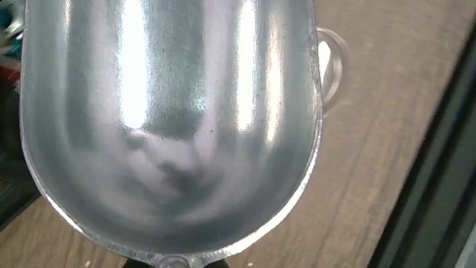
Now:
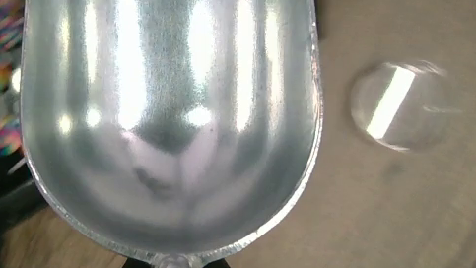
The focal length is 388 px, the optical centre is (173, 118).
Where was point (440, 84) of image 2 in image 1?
[334, 40]
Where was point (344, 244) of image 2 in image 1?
hidden
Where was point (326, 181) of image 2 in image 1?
hidden
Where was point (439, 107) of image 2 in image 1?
[337, 64]
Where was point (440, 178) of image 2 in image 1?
[349, 133]
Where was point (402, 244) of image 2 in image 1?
[323, 200]
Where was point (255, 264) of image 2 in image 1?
hidden
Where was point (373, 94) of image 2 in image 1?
hidden
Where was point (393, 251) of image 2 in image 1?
[316, 208]
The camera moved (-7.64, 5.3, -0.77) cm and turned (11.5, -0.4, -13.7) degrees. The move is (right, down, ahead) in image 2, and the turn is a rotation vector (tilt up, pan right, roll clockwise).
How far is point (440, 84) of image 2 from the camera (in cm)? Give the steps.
In image 1: (334, 40)
Lens distortion: small
With the camera's turn undone = (334, 40) rotated by (-11.5, 0.4, 13.7) degrees = (340, 158)
Disparity in x = 340 - 440 = -100 px
Pixels from centre = 340 - 173 = 167 px
Depth = (focal length * move right - pixels from centre * move ahead) / disparity = (388 * (-7.64) - 167 * (-0.77)) / (-100) = (-2964.32 - (-128.59)) / (-100) = -2835.73 / (-100) = 28.4 cm
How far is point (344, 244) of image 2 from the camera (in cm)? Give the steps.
In image 1: hidden, so can't triangulate
Estimated depth: about 28.2 cm
